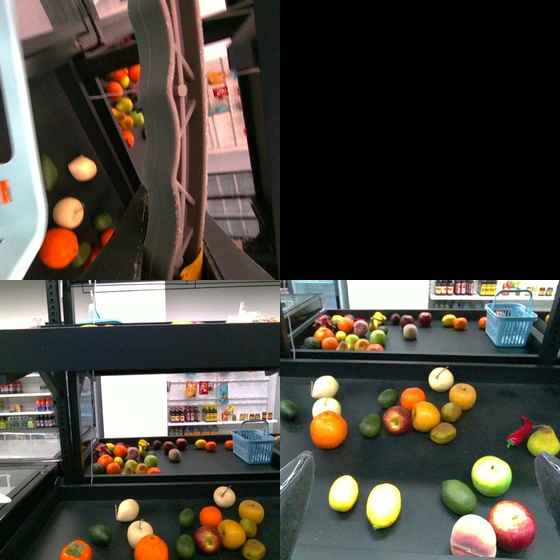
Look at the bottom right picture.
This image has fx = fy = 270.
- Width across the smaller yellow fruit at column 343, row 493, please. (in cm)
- Around 5.9 centimeters
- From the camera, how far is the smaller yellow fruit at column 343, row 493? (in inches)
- Around 21.6 inches
